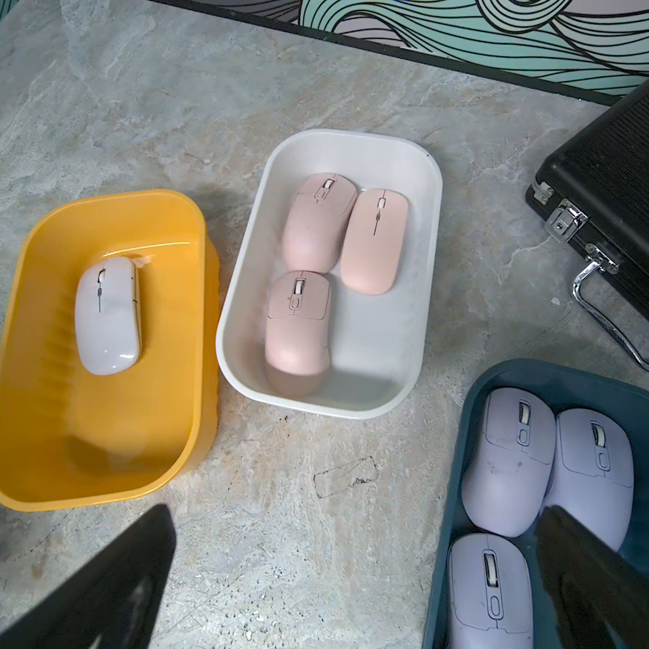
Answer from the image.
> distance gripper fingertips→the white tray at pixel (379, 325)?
27.1 centimeters
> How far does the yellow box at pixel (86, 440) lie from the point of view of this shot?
33.3 centimeters
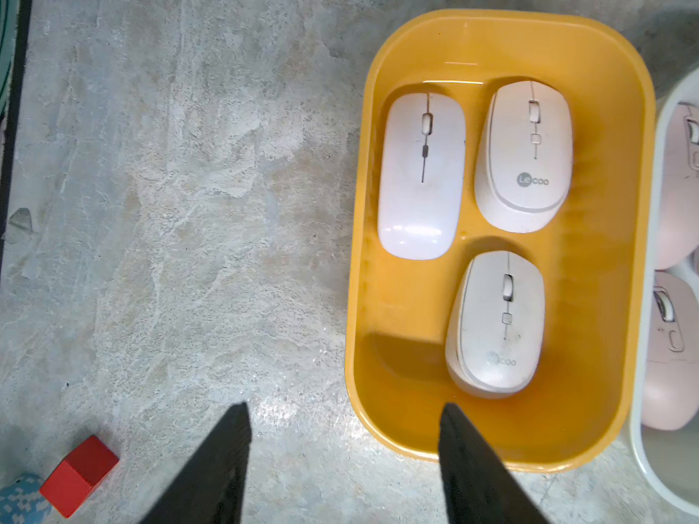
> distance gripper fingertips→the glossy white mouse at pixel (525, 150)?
20.8 centimeters
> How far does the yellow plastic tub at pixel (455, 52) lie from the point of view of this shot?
23.2 centimeters
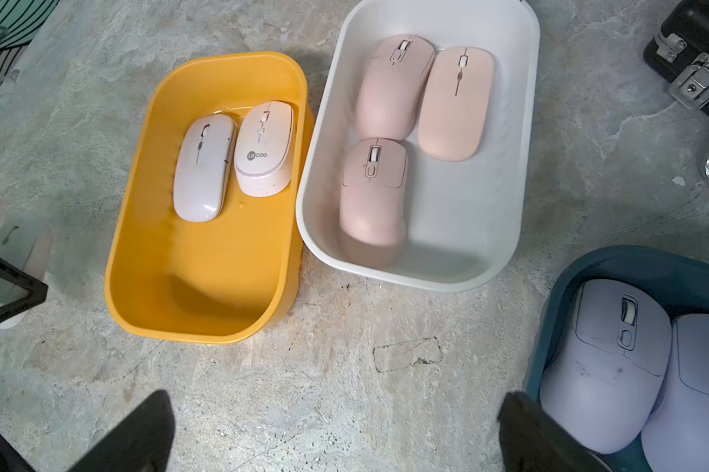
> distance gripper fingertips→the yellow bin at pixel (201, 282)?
29.3 centimeters
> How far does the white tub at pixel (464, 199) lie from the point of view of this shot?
32.7 centimeters
